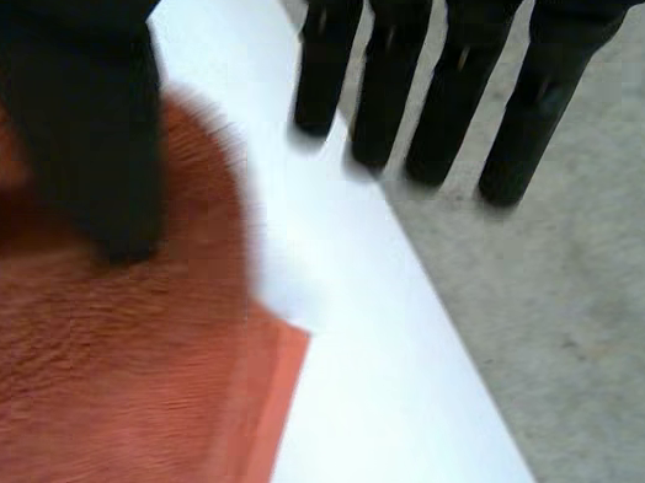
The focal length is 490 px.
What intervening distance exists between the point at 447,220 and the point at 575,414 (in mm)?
259

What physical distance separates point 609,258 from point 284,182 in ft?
1.130

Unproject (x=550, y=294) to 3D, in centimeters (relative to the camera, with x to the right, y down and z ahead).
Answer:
(25.1, 5.8, 52.9)

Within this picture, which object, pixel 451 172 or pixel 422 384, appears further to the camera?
pixel 451 172

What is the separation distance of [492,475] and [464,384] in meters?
0.093

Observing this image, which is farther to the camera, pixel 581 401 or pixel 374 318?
pixel 581 401

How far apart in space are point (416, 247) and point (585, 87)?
245 mm

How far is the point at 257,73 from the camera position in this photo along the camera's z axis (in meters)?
0.482

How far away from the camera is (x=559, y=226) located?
1.699 ft

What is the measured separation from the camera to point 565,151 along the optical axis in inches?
20.00

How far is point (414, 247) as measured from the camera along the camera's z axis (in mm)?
593

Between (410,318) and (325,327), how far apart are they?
0.507 feet

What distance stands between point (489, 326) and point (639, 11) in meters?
0.352

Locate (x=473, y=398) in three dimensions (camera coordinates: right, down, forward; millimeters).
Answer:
(165, 173, 525)

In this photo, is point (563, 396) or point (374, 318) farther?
point (563, 396)

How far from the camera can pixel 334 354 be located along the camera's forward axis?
1.162 feet

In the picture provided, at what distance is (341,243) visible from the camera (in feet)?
1.497

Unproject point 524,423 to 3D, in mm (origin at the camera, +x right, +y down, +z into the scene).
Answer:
(236, 212, 556)

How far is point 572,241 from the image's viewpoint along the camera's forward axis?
513 millimetres

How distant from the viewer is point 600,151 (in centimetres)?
49.3

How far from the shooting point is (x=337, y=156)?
20.92 inches
